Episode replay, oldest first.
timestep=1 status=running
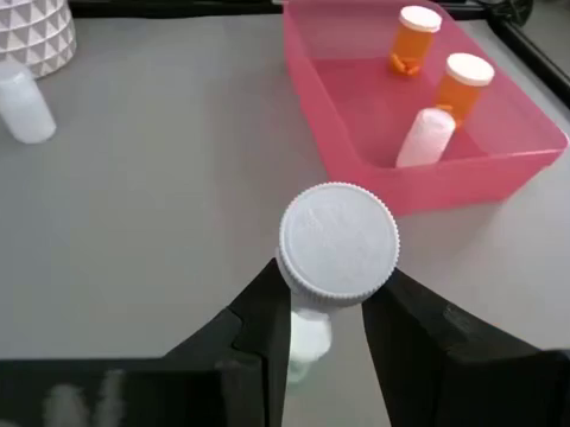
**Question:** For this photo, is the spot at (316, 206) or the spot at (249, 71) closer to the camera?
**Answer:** The spot at (316, 206)

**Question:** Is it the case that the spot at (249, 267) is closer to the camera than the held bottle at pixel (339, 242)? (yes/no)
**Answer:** No

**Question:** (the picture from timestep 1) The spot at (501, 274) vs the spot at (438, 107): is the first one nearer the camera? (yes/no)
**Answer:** Yes

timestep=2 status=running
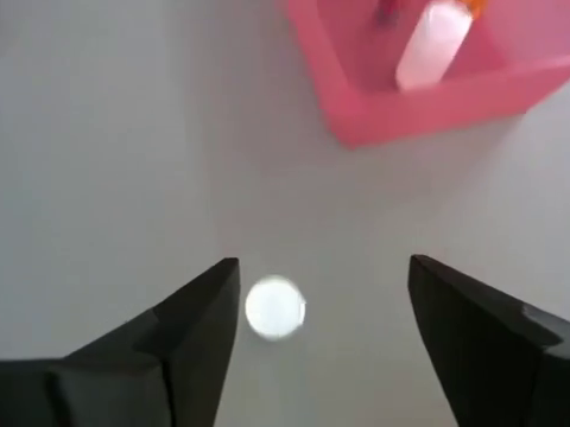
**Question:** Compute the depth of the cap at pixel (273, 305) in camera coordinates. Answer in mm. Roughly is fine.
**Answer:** 172 millimetres

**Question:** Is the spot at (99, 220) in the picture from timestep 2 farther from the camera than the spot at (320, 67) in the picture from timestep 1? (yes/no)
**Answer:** No

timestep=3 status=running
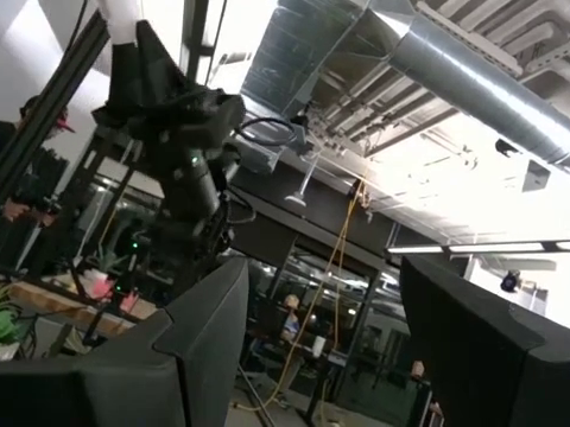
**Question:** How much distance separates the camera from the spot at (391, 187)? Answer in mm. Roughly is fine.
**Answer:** 4322 millimetres

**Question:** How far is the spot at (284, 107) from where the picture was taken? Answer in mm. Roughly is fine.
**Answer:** 3246 millimetres

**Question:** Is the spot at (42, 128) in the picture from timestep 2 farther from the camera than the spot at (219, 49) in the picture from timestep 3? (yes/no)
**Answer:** No

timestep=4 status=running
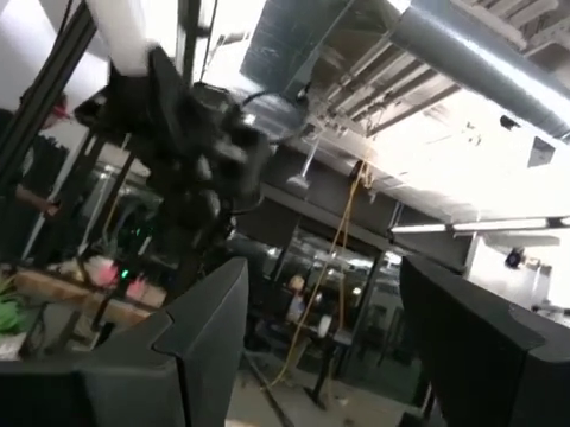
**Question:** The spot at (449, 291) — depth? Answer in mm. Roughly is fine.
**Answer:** 80 millimetres

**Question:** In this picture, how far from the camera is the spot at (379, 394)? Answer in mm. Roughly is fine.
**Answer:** 4573 millimetres

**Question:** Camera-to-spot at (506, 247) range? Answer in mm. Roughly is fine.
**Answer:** 4851 millimetres

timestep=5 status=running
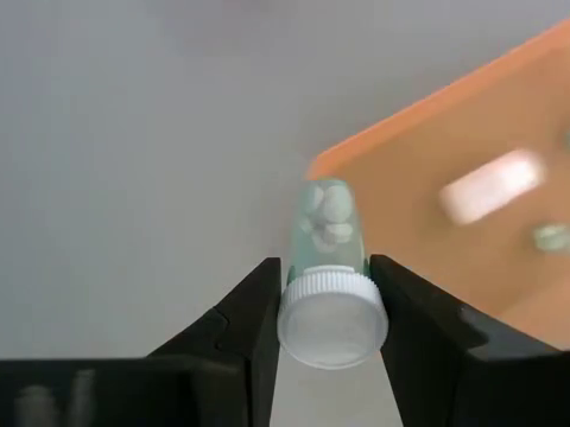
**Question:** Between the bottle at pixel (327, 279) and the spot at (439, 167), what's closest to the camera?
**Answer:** The bottle at pixel (327, 279)

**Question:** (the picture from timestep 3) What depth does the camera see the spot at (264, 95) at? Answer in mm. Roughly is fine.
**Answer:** 3204 millimetres

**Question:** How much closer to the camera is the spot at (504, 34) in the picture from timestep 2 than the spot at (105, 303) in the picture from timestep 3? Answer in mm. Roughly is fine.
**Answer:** 1393 millimetres

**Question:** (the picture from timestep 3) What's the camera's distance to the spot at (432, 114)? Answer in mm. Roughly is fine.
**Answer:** 3077 millimetres

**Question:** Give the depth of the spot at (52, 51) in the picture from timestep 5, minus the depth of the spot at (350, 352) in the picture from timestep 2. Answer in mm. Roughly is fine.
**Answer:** 120 millimetres

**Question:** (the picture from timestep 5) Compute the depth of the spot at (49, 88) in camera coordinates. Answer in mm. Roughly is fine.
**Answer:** 342 millimetres

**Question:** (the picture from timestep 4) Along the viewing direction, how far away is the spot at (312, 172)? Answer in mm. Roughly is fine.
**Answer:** 4805 millimetres

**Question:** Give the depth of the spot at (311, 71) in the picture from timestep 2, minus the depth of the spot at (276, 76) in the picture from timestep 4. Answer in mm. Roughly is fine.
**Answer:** -2747 millimetres

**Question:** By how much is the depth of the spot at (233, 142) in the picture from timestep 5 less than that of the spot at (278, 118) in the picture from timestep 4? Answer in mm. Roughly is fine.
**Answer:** 3347 millimetres

